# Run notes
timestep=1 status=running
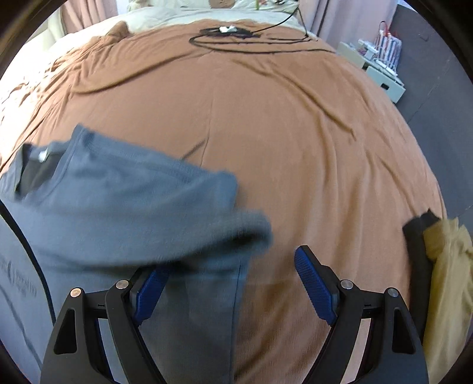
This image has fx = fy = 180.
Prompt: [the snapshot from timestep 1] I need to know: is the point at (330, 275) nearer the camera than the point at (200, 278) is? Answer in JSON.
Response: {"answer": true}

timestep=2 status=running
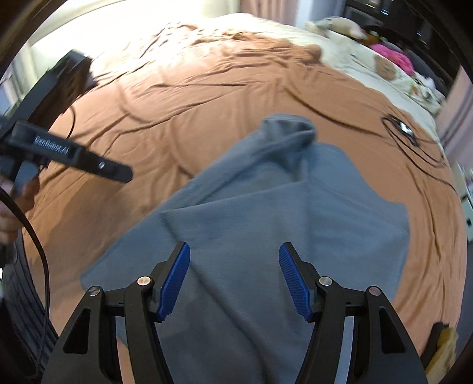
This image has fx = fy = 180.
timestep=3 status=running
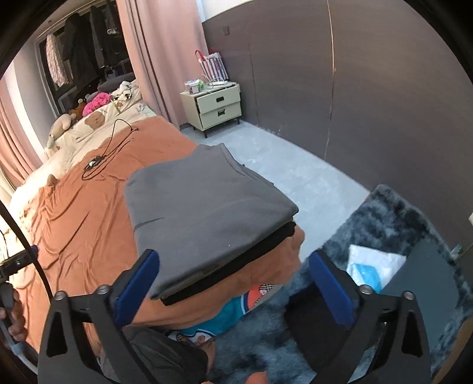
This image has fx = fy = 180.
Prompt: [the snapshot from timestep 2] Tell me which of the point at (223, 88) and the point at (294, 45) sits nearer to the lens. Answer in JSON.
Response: {"answer": "point at (223, 88)"}

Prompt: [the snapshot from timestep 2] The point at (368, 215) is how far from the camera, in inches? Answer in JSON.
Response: {"answer_in": 7.9}

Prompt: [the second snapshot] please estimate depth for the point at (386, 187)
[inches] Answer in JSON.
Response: {"answer_in": 10.0}

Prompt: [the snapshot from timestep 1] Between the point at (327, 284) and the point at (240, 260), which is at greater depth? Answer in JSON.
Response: {"answer": "point at (240, 260)"}

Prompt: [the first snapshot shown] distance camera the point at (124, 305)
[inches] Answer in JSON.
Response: {"answer_in": 2.3}

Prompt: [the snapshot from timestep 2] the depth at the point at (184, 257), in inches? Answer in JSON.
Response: {"answer_in": 4.1}

